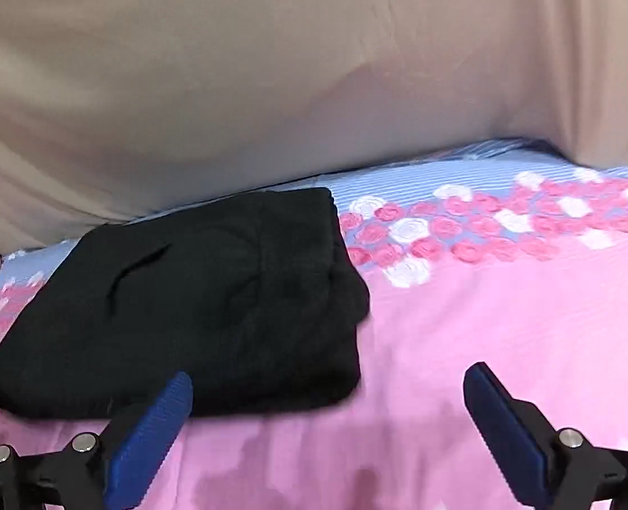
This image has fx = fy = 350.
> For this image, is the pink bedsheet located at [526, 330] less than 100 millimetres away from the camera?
no
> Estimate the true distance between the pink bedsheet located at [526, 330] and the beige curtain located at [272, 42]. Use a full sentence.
The 3D distance between the pink bedsheet located at [526, 330] and the beige curtain located at [272, 42] comes to 309 millimetres.
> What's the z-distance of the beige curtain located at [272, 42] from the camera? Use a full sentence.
From where the picture was taken, the beige curtain located at [272, 42] is about 268 millimetres away.
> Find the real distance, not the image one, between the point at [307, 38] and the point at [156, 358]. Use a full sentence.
The Euclidean distance from the point at [307, 38] to the point at [156, 358] measures 278 millimetres.
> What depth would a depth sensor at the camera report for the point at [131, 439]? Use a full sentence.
The point at [131, 439] has a depth from the camera of 70 millimetres.
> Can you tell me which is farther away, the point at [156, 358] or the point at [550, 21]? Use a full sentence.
Of the pair the point at [156, 358] and the point at [550, 21], the one farther out is the point at [550, 21].
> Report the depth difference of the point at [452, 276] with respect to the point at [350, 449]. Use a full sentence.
The point at [452, 276] sits deeper in the scene than the point at [350, 449], by 96 millimetres.
